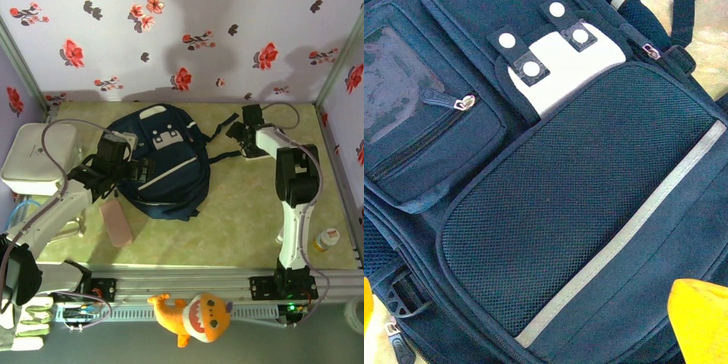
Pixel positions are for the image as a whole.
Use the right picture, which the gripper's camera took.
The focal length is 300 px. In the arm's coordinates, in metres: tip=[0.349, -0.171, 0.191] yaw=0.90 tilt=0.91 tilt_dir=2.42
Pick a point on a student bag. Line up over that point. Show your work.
Student bag: pixel (577, 197)
Spot straight below the gripper: (507, 290)
Error right in the image ≈ 0.048 m
Error up in the image ≈ 0.064 m
Image right, in the arm's axes = (cos(yaw), sin(yaw)) = (cos(0.90), sin(0.90)) = (0.622, 0.783)
Image up, in the arm's axes = (-sin(yaw), cos(yaw)) = (-0.783, 0.622)
Move = error right · image right + error up · image up = 0.048 · (0.622, 0.783) + 0.064 · (-0.783, 0.622) = (-0.020, 0.077) m
New position = tip + move = (0.349, -0.171) + (-0.020, 0.077) = (0.329, -0.094) m
Length of the move = √((-0.020)² + 0.077²) = 0.080 m
Lined up already (within 0.02 m)? 0.080 ≥ 0.02, so no
